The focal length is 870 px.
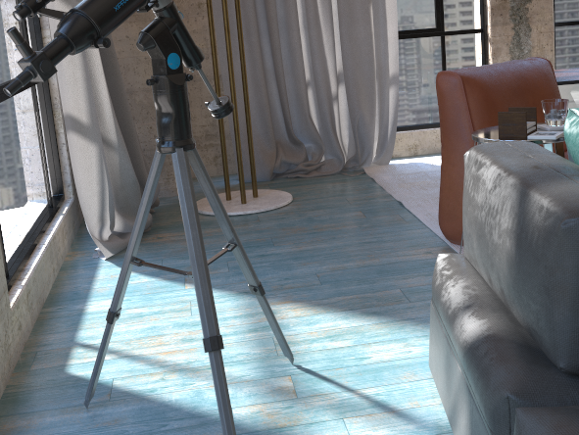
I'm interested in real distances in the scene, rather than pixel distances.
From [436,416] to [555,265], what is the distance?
2.68ft

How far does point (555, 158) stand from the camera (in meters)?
2.03

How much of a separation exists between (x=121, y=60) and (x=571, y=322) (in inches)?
156

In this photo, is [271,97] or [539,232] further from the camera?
[271,97]

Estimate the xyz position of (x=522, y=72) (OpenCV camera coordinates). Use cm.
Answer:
(104, -64, 380)

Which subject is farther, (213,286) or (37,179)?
(37,179)

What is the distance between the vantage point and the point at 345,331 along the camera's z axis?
292 centimetres

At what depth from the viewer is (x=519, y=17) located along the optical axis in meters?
5.81

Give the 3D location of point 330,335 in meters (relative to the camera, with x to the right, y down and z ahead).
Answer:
(0.14, 0.39, 2.90)

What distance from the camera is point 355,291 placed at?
3309mm

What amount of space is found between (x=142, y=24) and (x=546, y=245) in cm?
385

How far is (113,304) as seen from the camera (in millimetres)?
2411

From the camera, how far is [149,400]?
255 centimetres

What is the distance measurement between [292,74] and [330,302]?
2.59m

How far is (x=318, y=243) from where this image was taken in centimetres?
400

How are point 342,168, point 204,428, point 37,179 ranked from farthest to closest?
point 342,168 > point 37,179 > point 204,428

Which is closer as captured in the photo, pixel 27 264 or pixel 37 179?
pixel 27 264

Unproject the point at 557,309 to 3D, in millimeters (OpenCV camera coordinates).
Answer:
(504, 172, 1612)

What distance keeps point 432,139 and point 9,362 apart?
149 inches

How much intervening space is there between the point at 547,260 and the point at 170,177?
386cm

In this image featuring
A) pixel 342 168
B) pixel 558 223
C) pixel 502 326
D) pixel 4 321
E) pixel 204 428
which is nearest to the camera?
pixel 558 223

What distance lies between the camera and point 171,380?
8.76ft

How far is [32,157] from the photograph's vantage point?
13.1 ft
